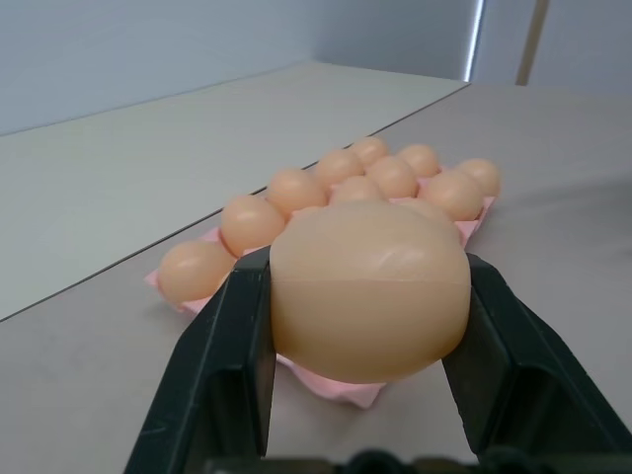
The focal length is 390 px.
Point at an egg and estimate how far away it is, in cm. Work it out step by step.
Location: (194, 269)
Endpoints: (165, 298), (219, 244)
Apparent span = sqrt((219 - 165)^2 + (298 - 244)^2) = 76 px
True span: about 4.0 cm
Distance from the camera = focal length * true span / apparent span = 390 * 4.0 / 76 = 20.5 cm
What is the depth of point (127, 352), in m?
0.202
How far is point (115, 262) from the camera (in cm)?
26.7
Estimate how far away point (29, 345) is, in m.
0.206
